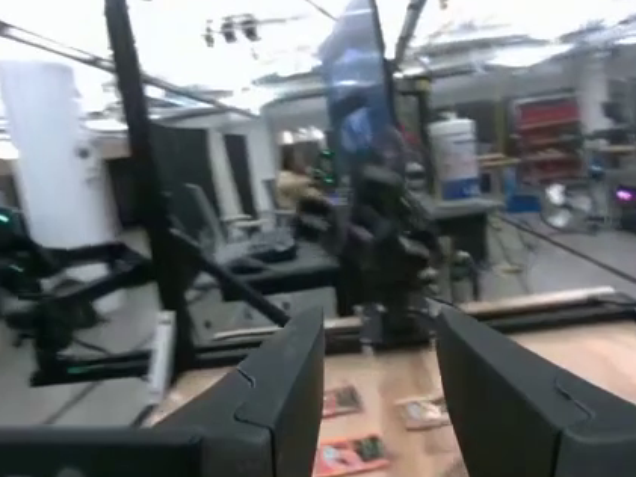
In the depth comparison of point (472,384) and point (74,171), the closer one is point (472,384).
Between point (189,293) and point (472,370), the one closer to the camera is point (472,370).
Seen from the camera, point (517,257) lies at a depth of 420.4cm.
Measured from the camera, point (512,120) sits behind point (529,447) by 490.0cm.
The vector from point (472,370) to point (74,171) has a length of 446.7cm.
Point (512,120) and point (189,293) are 487.8cm apart.
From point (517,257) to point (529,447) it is 447.8cm.
